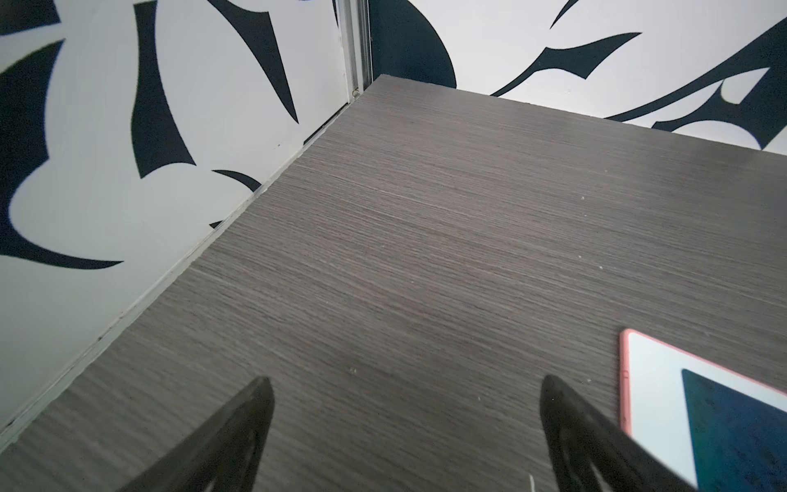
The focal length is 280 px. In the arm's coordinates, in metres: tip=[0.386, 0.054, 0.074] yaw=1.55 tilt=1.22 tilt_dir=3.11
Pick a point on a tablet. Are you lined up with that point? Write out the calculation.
Tablet: pixel (706, 419)
Going straight down, the gripper lands at: (393, 432)
Error right in the image ≈ 0.165 m
Error up in the image ≈ 0.004 m
Image right, in the arm's axes = (cos(yaw), sin(yaw)) = (cos(1.55), sin(1.55)) = (0.021, 1.000)
Image up, in the arm's axes = (-sin(yaw), cos(yaw)) = (-1.000, 0.021)
Move = error right * image right + error up * image up = 0.165 * (0.021, 1.000) + 0.004 * (-1.000, 0.021) = (-0.001, 0.165) m
Target = tip + move = (0.386, 0.054) + (-0.001, 0.165) = (0.385, 0.219) m
Distance to move = sqrt((-0.001)^2 + 0.165^2) = 0.165 m
Lined up (within 0.02 m)? 0.165 >= 0.02, so no
